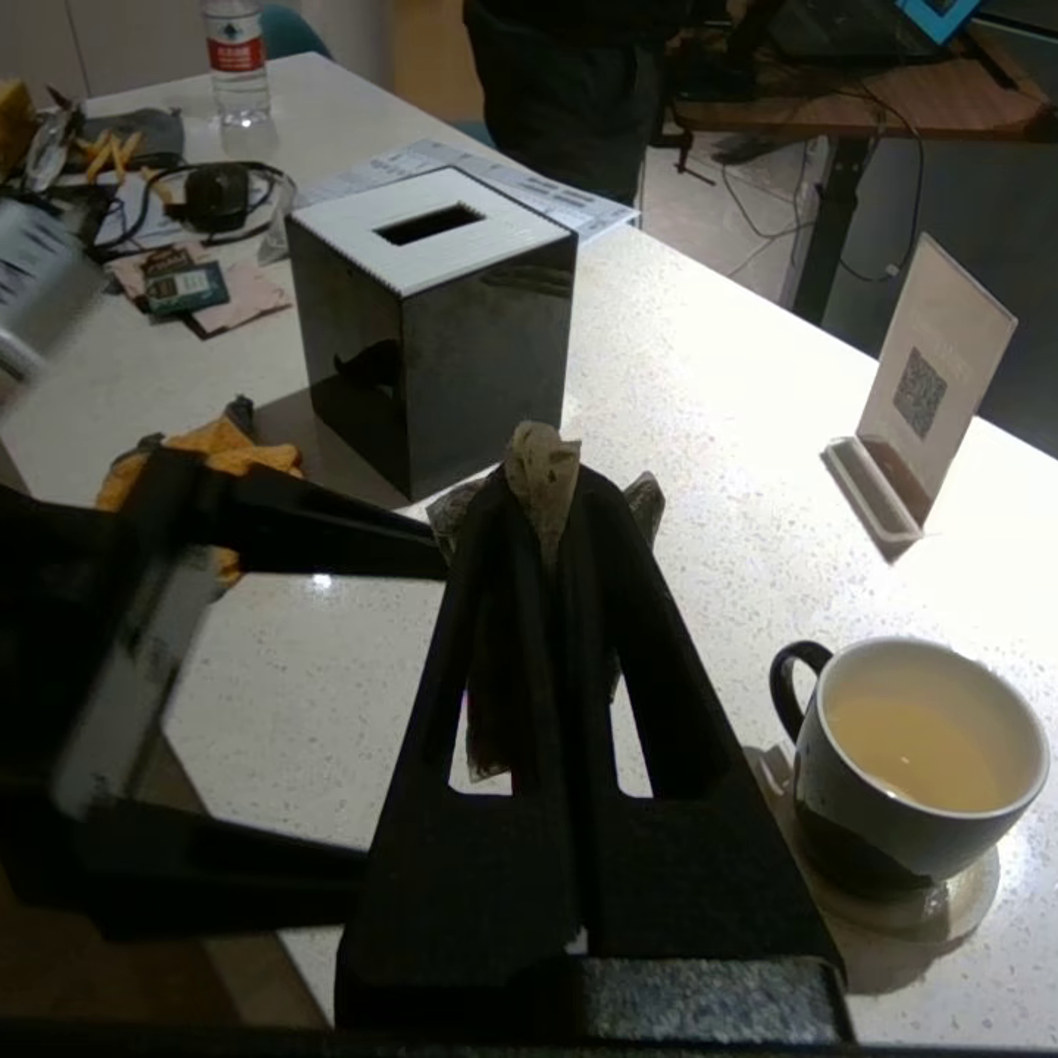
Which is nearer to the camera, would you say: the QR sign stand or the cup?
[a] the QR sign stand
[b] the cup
[b]
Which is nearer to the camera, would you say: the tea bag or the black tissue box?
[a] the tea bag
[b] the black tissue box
[a]
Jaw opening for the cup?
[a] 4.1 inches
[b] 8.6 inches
[a]
